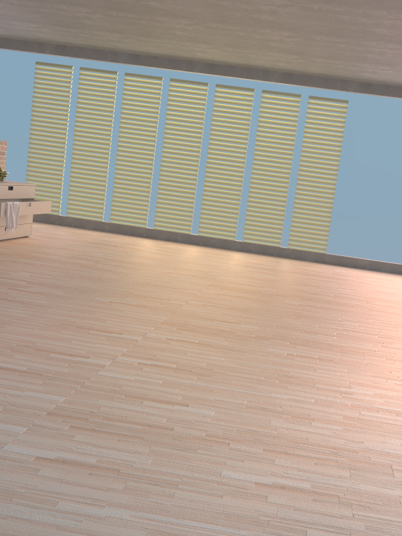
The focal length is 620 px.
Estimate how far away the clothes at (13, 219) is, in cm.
626.6
